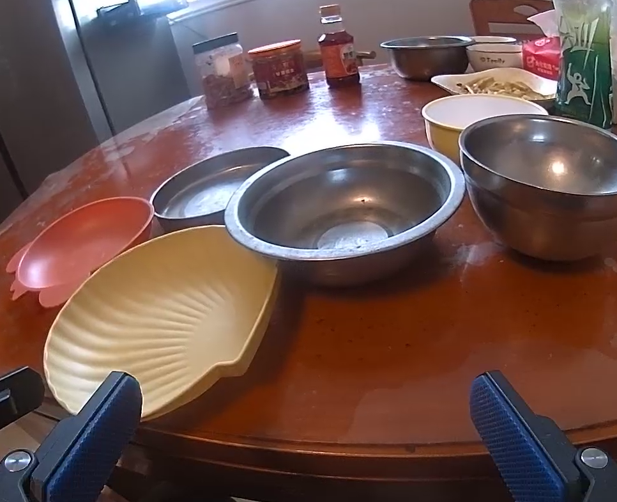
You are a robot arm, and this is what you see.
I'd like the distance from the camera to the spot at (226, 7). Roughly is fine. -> 1.34 m from the camera.
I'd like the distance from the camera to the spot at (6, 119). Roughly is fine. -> 1.00 m from the camera.
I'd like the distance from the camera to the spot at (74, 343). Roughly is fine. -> 0.21 m from the camera.
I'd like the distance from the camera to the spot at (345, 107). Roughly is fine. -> 0.53 m from the camera.
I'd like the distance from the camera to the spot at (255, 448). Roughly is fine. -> 0.15 m from the camera.
